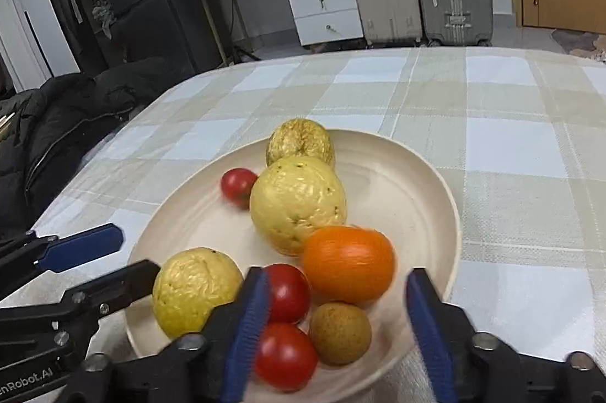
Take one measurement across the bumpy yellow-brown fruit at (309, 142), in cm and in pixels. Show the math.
Physical span ~ 4.4 cm
Opposite edges: (268, 141), (332, 144)
Span in pixels = sqrt((332 - 268)**2 + (144 - 141)**2) = 64 px
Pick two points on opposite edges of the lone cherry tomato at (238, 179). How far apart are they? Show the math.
Physical span ~ 2.7 cm
Opposite edges: (231, 203), (242, 167)
Span in pixels = sqrt((242 - 231)**2 + (203 - 167)**2) = 38 px
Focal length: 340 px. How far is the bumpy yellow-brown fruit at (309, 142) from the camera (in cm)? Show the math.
Depth = focal length * physical span / span in pixels = 340 * 4.4 / 64 = 23.4 cm
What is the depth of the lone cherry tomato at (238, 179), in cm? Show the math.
Depth = focal length * physical span / span in pixels = 340 * 2.7 / 38 = 24.2 cm
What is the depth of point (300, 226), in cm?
17.3
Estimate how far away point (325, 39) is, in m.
1.734
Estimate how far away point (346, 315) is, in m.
0.143
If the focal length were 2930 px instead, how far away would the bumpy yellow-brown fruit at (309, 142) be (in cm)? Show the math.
Depth = focal length * physical span / span in pixels = 2930 * 4.4 / 64 = 201.4 cm
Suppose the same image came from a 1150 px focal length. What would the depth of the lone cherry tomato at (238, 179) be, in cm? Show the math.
Depth = focal length * physical span / span in pixels = 1150 * 2.7 / 38 = 81.7 cm
